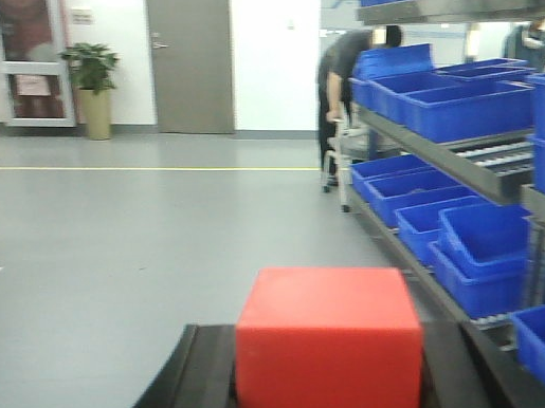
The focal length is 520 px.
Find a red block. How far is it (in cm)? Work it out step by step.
Location: (328, 364)
Edges: (236, 376), (419, 376)
Apparent span = 419 - 236 = 183 px
Real span: about 3.2 cm
Distance from the camera = focal length * real span / apparent span = 520 * 3.2 / 183 = 9.1 cm
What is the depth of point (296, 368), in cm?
9.1
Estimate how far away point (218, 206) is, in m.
3.371
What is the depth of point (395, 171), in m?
3.016
